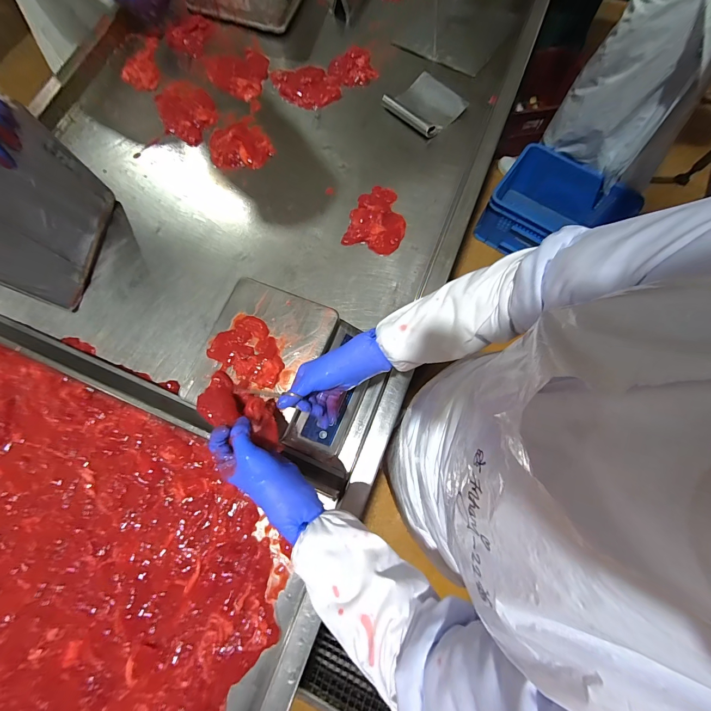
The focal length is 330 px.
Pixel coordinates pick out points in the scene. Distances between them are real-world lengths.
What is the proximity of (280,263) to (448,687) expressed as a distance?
67.4cm

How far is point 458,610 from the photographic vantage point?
297 mm

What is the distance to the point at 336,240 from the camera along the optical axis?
69.8cm

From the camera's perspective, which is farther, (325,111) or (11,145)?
(325,111)

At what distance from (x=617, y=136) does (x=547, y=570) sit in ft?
5.477

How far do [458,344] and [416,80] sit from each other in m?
0.773

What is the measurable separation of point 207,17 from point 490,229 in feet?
3.902

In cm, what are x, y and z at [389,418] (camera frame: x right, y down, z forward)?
(5.9, 10.9, 56.8)

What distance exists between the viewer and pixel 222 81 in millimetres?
817

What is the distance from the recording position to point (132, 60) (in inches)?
32.27

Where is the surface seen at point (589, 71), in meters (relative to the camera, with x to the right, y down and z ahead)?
(0.826, -1.001, 1.155)

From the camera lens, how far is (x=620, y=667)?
0.136m

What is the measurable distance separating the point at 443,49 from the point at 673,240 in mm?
928

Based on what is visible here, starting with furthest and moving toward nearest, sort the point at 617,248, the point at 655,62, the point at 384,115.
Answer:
the point at 655,62
the point at 384,115
the point at 617,248

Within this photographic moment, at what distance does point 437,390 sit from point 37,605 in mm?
693

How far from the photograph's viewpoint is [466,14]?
88.7 cm

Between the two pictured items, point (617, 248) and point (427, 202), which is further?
point (427, 202)

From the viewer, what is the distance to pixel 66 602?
0.508 metres

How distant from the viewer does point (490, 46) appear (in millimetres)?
804

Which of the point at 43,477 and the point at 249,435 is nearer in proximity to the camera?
the point at 249,435

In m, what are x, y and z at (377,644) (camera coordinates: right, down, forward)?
(0.020, 0.257, 0.291)

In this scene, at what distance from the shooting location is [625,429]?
6.46 inches

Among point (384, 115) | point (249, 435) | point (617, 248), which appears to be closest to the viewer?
point (617, 248)
